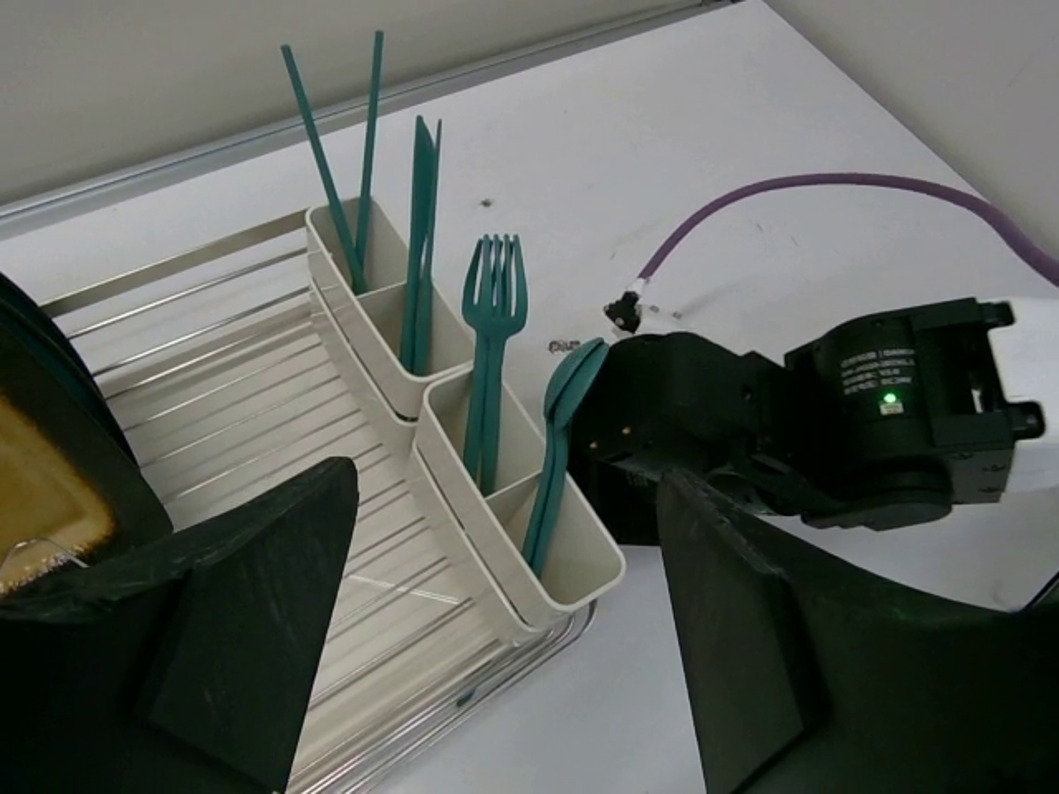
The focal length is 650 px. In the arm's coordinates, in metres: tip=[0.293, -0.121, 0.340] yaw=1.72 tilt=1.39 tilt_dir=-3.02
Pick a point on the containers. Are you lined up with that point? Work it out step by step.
Containers: pixel (563, 553)
Where the gripper would land if lowered straight down: (447, 661)
Offset right in the image ≈ 0.051 m
Offset up in the image ≈ 0.037 m
Image right, in the arm's axes = (cos(yaw), sin(yaw)) = (cos(1.72), sin(1.72)) = (-0.149, 0.989)
Image up, in the arm's axes = (-sin(yaw), cos(yaw)) = (-0.989, -0.149)
Move = offset right × image right + offset up × image up = 0.051 × (-0.149, 0.989) + 0.037 × (-0.989, -0.149) = (-0.044, 0.045) m
New position = tip + move = (0.293, -0.121) + (-0.044, 0.045) = (0.249, -0.076) m
Length of the move = √((-0.044)² + 0.045²) = 0.063 m
Lined up (within 0.02 m)? 0.063 ≥ 0.02, so no
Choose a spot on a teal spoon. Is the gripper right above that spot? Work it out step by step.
Teal spoon: pixel (553, 444)
Where the gripper would land if lowered straight down: (447, 661)
Offset right in the image ≈ 0.036 m
Offset up in the image ≈ 0.072 m
Image right, in the arm's axes = (cos(yaw), sin(yaw)) = (cos(1.72), sin(1.72)) = (-0.149, 0.989)
Image up, in the arm's axes = (-sin(yaw), cos(yaw)) = (-0.989, -0.149)
Move = offset right × image right + offset up × image up = 0.036 × (-0.149, 0.989) + 0.072 × (-0.989, -0.149) = (-0.077, 0.025) m
New position = tip + move = (0.293, -0.121) + (-0.077, 0.025) = (0.216, -0.096) m
Length of the move = √((-0.077)² + 0.025²) = 0.081 m
Lined up (within 0.02 m)? 0.081 ≥ 0.02, so no
